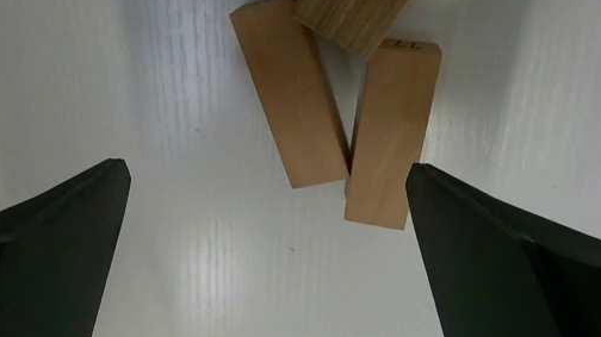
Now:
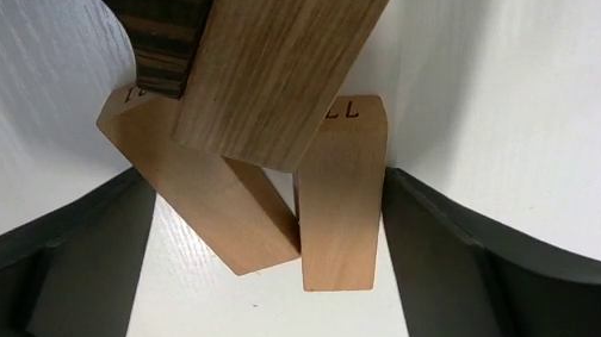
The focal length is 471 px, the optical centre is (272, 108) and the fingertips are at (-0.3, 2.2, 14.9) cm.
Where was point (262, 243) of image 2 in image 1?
[322, 155]
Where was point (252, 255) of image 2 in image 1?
[310, 166]
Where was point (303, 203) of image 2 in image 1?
[363, 117]
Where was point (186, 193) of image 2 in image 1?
[275, 88]
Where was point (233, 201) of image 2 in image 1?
[309, 105]
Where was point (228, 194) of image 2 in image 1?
[307, 96]
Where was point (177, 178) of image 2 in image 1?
[272, 72]
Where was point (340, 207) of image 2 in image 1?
[392, 130]
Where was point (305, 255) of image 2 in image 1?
[354, 176]
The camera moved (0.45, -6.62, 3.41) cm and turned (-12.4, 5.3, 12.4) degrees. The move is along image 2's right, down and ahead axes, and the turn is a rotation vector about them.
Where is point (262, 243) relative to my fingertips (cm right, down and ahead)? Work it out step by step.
In image 1: (322, 155)
Lens distortion: small
With the camera's turn undone = (322, 155) rotated by (12.4, -5.3, -12.4) degrees = (276, 46)
Disparity in y = 46 - 243 = -197 px
Pixels from centre = 46 - 108 = -62 px
Depth = (focal length * move down - pixels from centre * move ahead) / disparity = (471 * (-6.62) - (-62) * 3.41) / (-197) = (-3118.02 - (-211.42)) / (-197) = -2906.6 / (-197) = 14.8 cm
Right of the camera = (x - centre x) * depth / focal length = (262 - 272) * 14.8 / 471 = -0.3 cm
Down from the camera = (y - centre y) * depth / focal length = (243 - 108) * 14.8 / 471 = 4.2 cm
From the fingertips = (right, down, depth) - fingertips = (-0.3, 4.2, 14.8) - (-0.3, 2.2, 14.9) = (0.0, 2.0, -0.1) cm
Between the fingers? maybe
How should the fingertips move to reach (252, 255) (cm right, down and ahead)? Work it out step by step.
In image 1: (310, 166)
Lens distortion: small
With the camera's turn undone = (310, 166) rotated by (12.4, -5.3, -12.4) degrees = (267, 60)
Disparity in y = 60 - 255 = -195 px
Pixels from centre = 60 - 108 = -48 px
Depth = (focal length * move down - pixels from centre * move ahead) / disparity = (471 * (-6.62) - (-48) * 3.41) / (-195) = (-3118.02 - (-163.68)) / (-195) = -2954.34 / (-195) = 15.2 cm
Right of the camera = (x - centre x) * depth / focal length = (252 - 272) * 15.2 / 471 = -0.6 cm
Down from the camera = (y - centre y) * depth / focal length = (255 - 108) * 15.2 / 471 = 4.7 cm
From the fingertips = (right, down, depth) - fingertips = (-0.6, 4.7, 15.2) - (-0.3, 2.2, 14.9) = (-0.3, 2.5, 0.3) cm
Between the fingers? no
